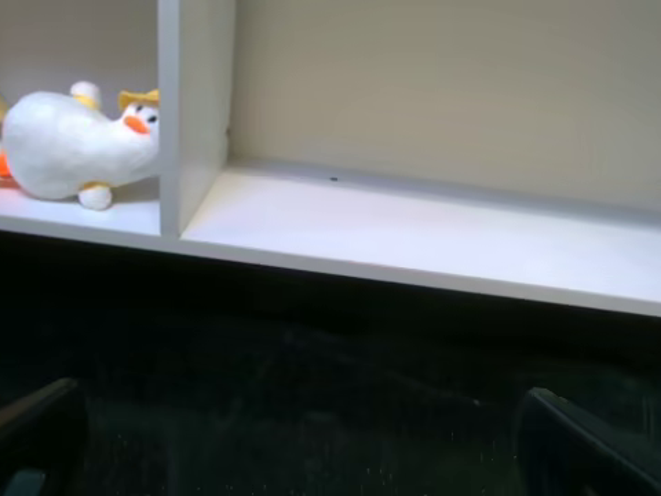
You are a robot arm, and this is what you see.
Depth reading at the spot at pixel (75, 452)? It's roughly 0.089 m from the lens.
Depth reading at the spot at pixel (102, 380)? It's roughly 0.294 m from the lens.
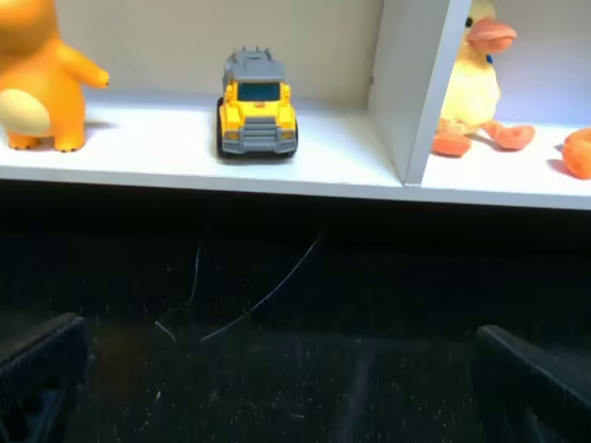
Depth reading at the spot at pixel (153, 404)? It's roughly 0.232 m from the lens.
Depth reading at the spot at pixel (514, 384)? It's roughly 0.084 m from the lens.
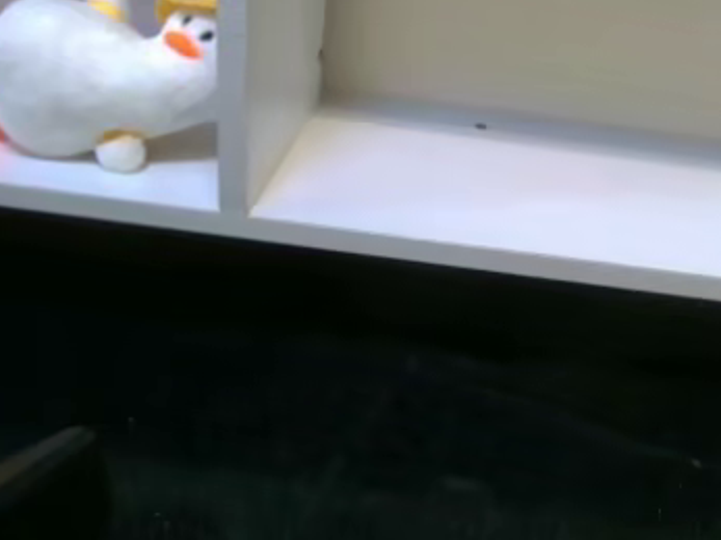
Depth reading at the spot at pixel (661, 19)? It's roughly 0.428 m from the lens.
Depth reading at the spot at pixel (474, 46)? It's roughly 0.454 m from the lens.
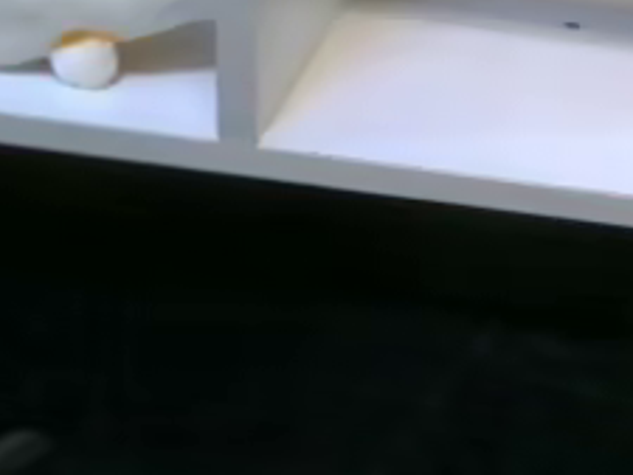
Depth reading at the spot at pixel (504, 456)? It's roughly 0.317 m from the lens.
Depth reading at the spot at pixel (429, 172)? It's roughly 0.307 m from the lens.
